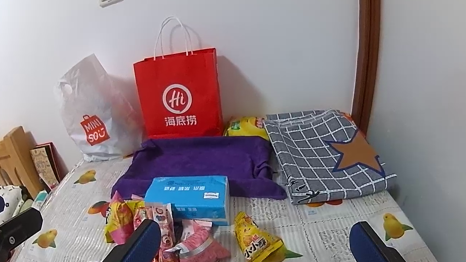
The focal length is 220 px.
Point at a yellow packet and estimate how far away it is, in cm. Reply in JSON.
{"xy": [257, 244], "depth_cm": 32.1}
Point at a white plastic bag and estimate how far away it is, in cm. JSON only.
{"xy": [99, 118], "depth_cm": 51.1}
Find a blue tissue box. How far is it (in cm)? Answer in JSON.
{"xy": [193, 196], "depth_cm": 37.2}
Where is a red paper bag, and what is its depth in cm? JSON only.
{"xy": [179, 97], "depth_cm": 55.9}
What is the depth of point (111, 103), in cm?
51.6
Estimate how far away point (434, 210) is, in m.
0.404
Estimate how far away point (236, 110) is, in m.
0.711
